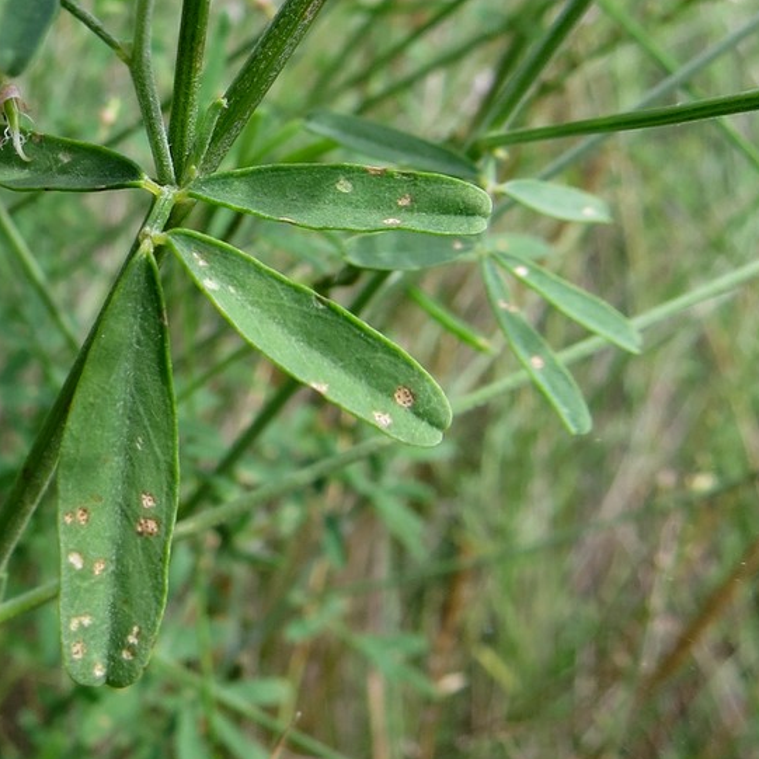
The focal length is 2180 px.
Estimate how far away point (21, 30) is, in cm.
13.4
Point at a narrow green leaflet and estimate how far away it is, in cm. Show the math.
Location: (119, 488)
Endpoints: (100, 683), (143, 246)
Size in pixels = √((143 − 100)² + (683 − 246)²) = 439 px
Actual size ≈ 3.0 cm
Distance = focal length × actual size ÷ size in pixels = 2180 × 3.0 ÷ 439 = 14.9 cm
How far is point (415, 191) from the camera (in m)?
0.157
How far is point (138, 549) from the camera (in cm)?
14.5
